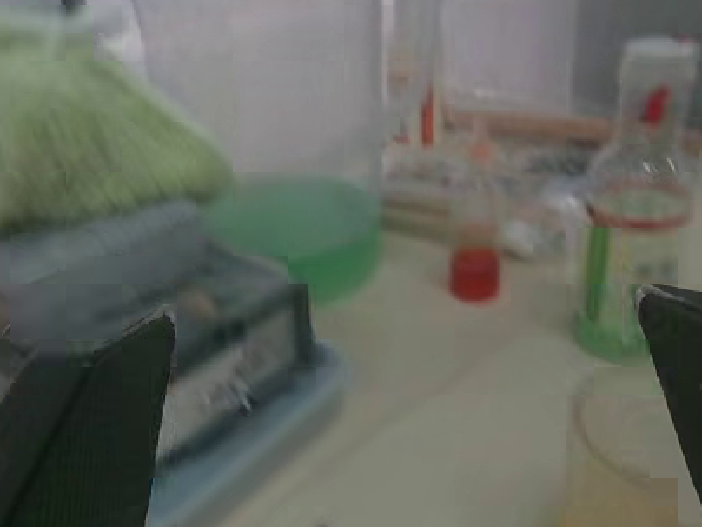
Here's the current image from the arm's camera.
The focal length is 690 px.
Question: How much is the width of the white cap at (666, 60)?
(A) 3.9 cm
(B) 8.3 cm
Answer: A

